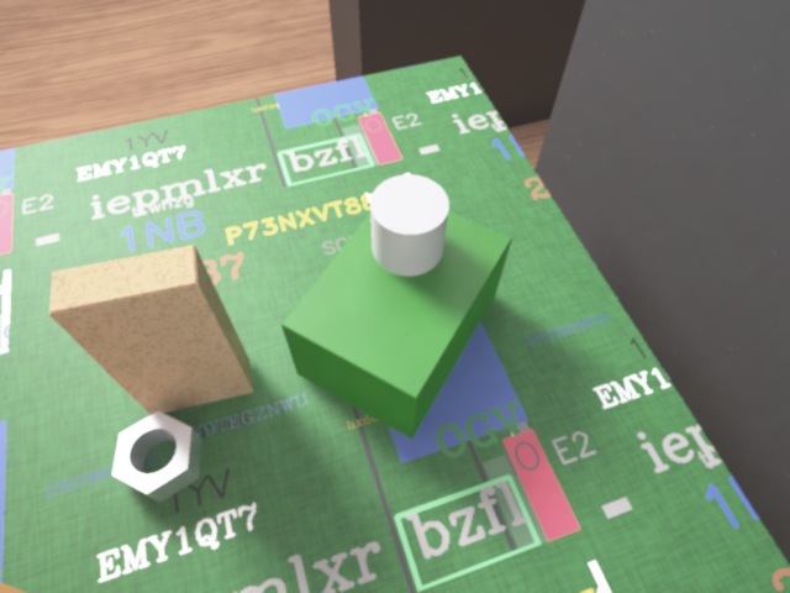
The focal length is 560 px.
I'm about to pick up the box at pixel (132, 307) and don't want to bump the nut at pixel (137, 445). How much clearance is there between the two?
about 0.006 metres
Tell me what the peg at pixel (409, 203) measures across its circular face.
about 0.034 metres
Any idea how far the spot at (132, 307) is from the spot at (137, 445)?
about 0.087 metres
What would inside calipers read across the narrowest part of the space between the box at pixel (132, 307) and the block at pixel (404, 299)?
about 0.023 metres
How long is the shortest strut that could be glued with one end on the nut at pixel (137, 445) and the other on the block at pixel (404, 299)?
about 0.054 metres
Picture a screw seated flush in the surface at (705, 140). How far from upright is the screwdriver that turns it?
about 90 degrees
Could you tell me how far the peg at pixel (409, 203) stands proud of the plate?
about 0.031 metres
